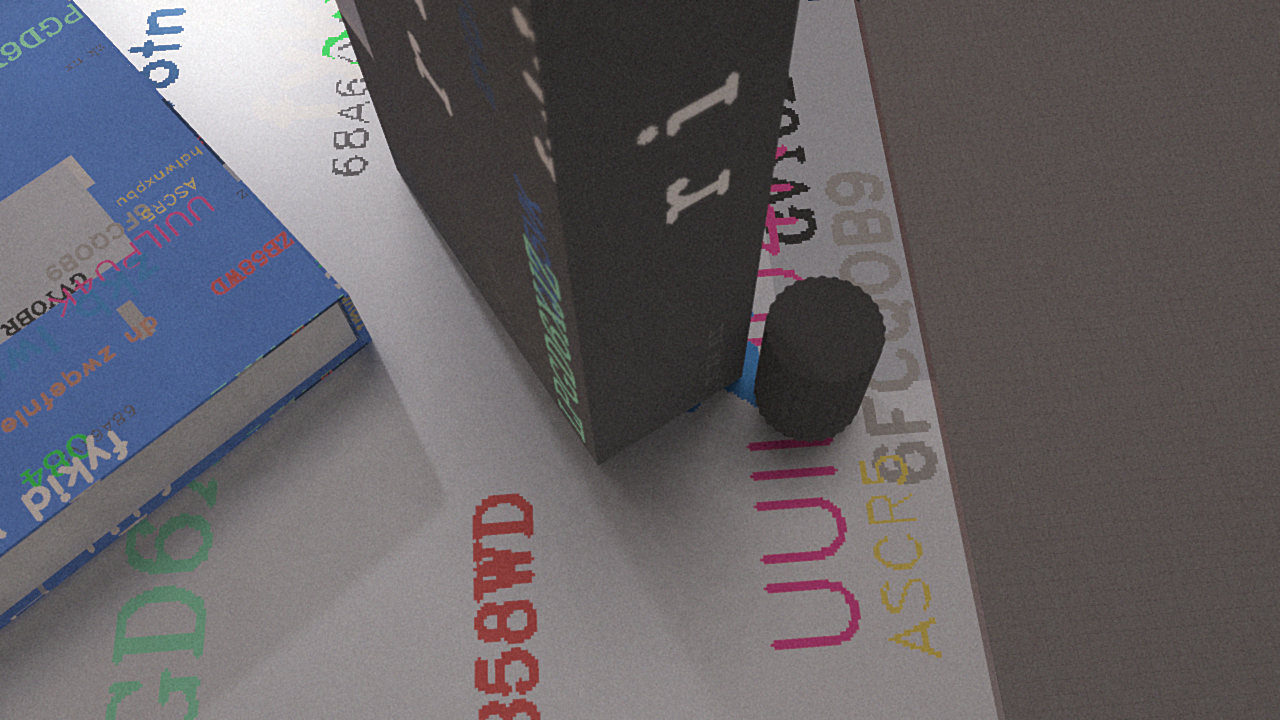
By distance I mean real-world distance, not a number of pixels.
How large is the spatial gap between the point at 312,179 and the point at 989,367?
0.925 metres

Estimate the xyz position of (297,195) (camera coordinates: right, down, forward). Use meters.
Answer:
(-0.081, -0.039, 0.270)

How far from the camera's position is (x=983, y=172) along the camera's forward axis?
1192mm

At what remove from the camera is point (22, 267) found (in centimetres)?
23.7

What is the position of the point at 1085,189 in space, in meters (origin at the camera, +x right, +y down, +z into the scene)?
(0.459, -0.176, 1.181)

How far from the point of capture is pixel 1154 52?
125.4 cm

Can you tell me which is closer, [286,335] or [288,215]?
[286,335]

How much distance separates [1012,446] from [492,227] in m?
0.946

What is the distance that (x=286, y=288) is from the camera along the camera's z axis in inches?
9.19

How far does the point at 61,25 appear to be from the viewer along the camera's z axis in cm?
26.4

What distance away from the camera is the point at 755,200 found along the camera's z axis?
182mm

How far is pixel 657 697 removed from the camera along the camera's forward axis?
0.721 feet

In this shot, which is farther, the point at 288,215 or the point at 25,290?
the point at 288,215

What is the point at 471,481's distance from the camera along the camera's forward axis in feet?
0.784

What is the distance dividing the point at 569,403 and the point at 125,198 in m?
0.105

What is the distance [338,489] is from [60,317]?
65 mm

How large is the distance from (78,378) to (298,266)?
4.7 cm

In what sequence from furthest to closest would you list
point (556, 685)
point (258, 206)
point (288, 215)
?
point (288, 215), point (258, 206), point (556, 685)

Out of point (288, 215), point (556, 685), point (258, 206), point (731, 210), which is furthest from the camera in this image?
point (288, 215)

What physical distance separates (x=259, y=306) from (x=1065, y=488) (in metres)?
0.946

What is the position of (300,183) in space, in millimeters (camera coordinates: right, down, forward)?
(-80, -42, 271)

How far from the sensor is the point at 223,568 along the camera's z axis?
0.232 m
